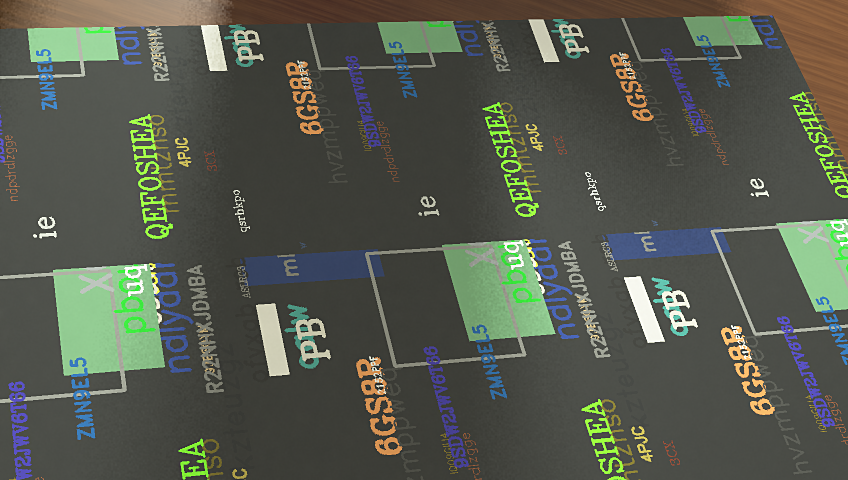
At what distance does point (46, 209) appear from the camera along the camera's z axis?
0.349m

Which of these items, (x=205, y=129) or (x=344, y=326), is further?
(x=205, y=129)

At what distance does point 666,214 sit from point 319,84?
0.318ft

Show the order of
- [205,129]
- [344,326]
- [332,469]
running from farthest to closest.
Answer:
[205,129] → [344,326] → [332,469]

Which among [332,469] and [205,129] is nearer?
[332,469]

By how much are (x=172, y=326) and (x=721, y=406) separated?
130 millimetres

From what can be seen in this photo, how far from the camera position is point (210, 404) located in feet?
1.071

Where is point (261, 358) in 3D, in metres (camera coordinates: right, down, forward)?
(-0.037, 0.027, 0.336)

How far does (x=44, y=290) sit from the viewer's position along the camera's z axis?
0.336 m

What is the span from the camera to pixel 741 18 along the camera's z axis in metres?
0.443

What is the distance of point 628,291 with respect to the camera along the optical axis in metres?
0.370

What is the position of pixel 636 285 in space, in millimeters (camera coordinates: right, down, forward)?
(53, 11, 372)

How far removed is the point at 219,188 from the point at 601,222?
98mm

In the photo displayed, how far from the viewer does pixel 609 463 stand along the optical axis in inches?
13.32

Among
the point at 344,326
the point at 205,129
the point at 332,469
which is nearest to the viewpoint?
the point at 332,469

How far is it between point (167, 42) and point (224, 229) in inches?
2.45

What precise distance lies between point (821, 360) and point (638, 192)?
64 millimetres

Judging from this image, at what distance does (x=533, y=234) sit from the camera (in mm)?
375

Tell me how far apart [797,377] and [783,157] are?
0.073m

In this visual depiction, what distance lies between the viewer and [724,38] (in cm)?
43.6

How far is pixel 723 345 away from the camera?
36.6cm

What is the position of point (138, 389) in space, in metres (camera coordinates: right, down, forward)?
(-0.062, 0.033, 0.325)
